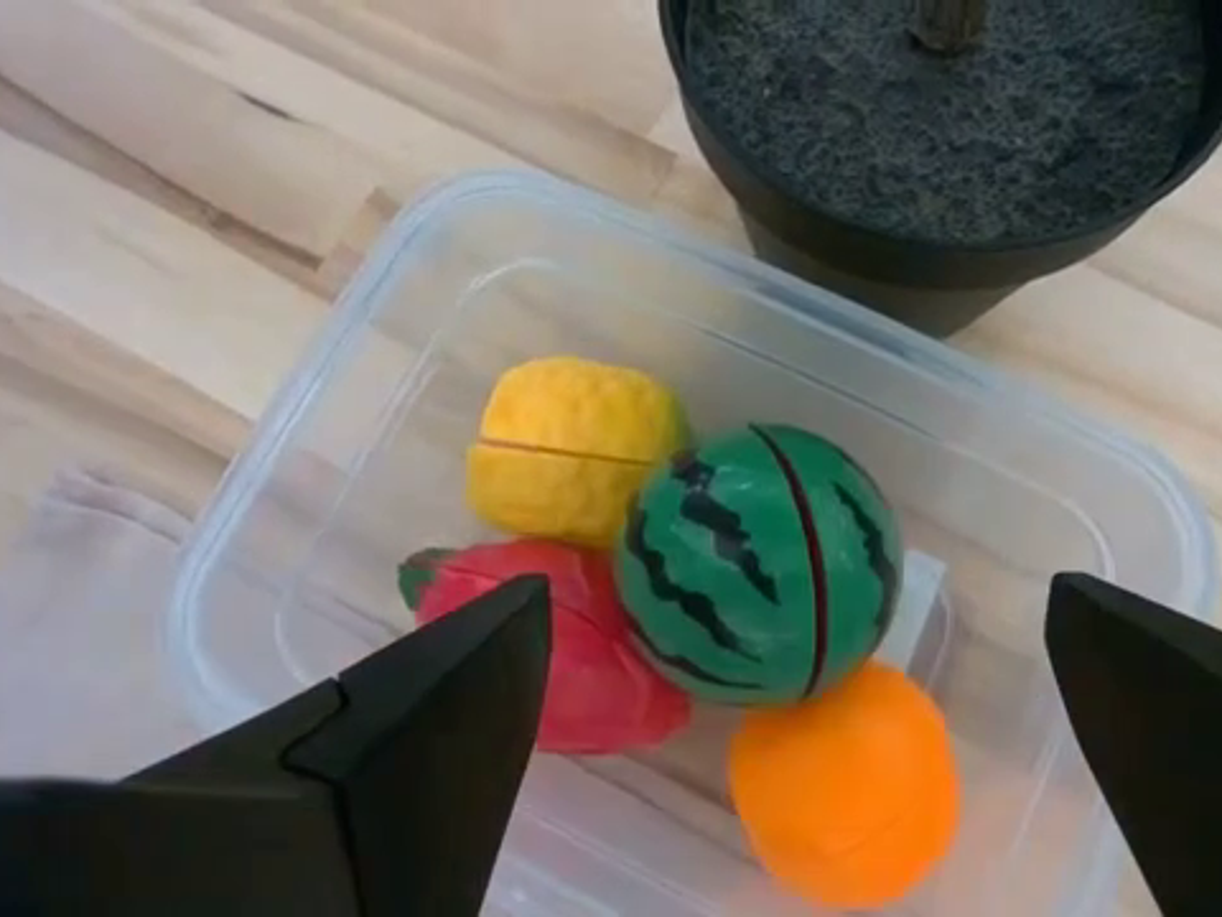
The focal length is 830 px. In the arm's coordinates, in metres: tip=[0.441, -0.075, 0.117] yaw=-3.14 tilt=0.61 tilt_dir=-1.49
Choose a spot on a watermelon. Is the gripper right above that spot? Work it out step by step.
Watermelon: at (759, 561)
Where the gripper would land: (804, 627)
Gap right in the picture ≈ -0.008 m
Gap up in the picture ≈ 0.012 m
Picture right, in the arm's axes = (cos(yaw), sin(yaw)) = (cos(-3.14), sin(-3.14)) = (-1.000, -0.002)
Picture up, in the arm's axes = (-sin(yaw), cos(yaw)) = (0.002, -1.000)
Move = gap right * picture right + gap up * picture up = -0.008 * (-1.000, -0.002) + 0.012 * (0.002, -1.000) = (0.008, -0.012) m
New position = tip + move = (0.441, -0.075) + (0.008, -0.012) = (0.449, -0.087) m
Distance to move = sqrt(0.008^2 + (-0.012)^2) = 0.014 m
Lined up (within 0.02 m)? 0.014 < 0.02, so yes
